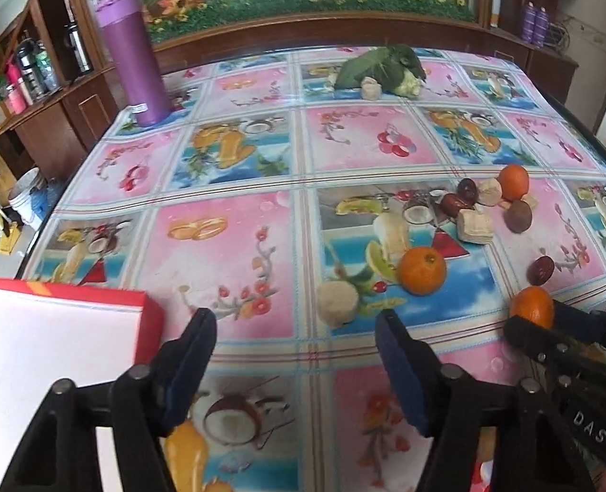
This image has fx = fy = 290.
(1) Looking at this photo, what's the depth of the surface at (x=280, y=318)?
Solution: 179 millimeters
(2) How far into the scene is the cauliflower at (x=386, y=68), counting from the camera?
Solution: 323 millimeters
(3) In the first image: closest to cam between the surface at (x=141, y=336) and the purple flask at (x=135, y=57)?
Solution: the surface at (x=141, y=336)
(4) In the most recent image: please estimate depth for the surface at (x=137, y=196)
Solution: 266 millimeters
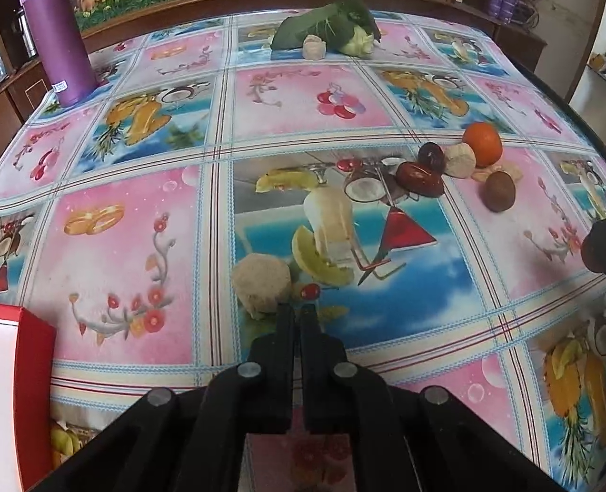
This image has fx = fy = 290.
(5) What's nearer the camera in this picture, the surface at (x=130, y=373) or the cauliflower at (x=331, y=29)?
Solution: the surface at (x=130, y=373)
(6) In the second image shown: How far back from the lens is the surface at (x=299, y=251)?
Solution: 148 millimeters
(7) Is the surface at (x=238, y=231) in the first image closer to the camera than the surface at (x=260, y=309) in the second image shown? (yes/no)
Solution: no
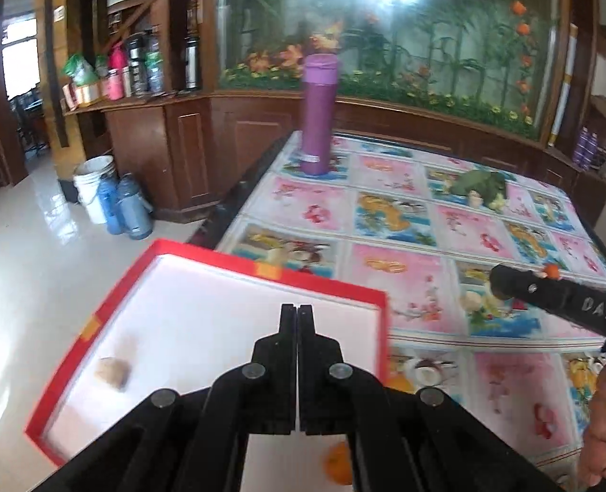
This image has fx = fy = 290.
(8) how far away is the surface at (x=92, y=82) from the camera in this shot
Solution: 1196 millimeters
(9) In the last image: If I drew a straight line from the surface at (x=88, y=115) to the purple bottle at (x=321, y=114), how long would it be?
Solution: 1833 millimeters
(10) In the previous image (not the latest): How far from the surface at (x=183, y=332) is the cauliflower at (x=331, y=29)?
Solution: 332 millimeters
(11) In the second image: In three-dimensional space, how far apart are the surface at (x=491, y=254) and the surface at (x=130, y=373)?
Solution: 202 millimeters
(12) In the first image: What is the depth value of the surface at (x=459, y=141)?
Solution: 277 millimeters
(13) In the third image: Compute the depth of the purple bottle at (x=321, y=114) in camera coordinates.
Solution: 470 millimeters
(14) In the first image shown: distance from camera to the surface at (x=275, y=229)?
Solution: 223 millimeters
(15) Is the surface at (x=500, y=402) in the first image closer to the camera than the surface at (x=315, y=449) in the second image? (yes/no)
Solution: yes
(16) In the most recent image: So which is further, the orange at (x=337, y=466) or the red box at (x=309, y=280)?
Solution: the red box
